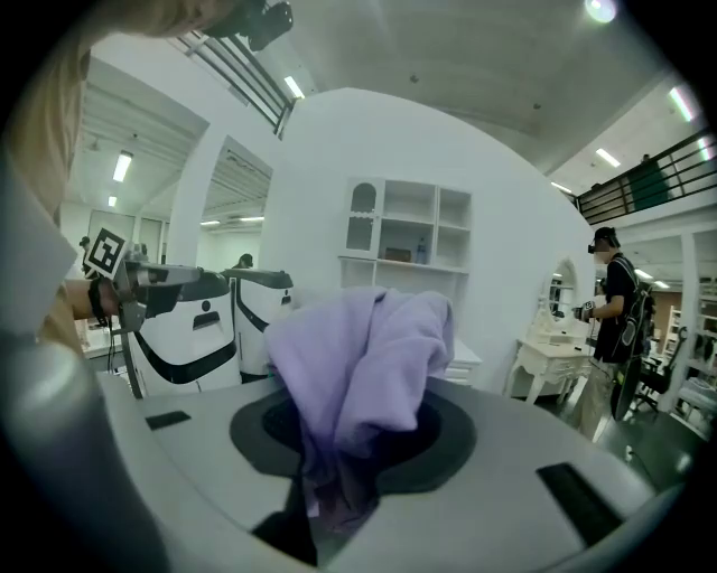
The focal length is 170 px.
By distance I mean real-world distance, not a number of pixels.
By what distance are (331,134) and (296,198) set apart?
0.93m

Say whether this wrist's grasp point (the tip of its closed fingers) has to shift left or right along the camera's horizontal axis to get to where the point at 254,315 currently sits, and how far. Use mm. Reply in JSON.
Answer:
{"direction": "left", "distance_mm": 777}

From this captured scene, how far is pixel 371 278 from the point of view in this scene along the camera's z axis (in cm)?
149.3

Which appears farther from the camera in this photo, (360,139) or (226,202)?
(226,202)

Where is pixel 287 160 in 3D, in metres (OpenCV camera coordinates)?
(-0.888, -1.608, 1.818)

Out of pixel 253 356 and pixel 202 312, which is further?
pixel 253 356

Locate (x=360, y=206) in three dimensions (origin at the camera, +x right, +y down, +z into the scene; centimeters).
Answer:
(3.2, -61.6, 126.3)

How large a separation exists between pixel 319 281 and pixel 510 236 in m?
1.94

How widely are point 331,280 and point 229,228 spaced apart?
693.4cm

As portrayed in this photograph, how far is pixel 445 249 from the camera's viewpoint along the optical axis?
1362 millimetres

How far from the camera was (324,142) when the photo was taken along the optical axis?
5.509ft

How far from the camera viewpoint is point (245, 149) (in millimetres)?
1418

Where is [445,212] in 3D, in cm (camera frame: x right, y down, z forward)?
(78.7, -64.2, 133.0)

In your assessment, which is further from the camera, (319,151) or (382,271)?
(319,151)

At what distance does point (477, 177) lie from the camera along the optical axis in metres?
1.30

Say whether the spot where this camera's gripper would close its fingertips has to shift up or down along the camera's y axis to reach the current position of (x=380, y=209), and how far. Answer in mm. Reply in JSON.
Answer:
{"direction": "up", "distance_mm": 616}

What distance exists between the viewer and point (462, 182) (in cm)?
134.8

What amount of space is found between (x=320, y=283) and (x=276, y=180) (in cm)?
149.2

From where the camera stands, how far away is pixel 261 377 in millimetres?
1200

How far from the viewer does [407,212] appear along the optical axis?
4.642 feet

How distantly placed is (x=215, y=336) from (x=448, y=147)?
8.221 feet

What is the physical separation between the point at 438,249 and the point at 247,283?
1.60m

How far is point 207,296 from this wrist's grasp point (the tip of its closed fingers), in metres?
0.94

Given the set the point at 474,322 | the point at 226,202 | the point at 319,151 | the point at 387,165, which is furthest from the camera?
the point at 226,202

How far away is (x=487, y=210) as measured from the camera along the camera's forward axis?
1.30 metres

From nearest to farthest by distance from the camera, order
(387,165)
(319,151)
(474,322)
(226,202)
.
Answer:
1. (474,322)
2. (387,165)
3. (319,151)
4. (226,202)

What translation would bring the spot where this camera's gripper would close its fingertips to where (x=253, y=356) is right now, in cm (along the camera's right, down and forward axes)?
(-81.4, 52.4, 107.7)
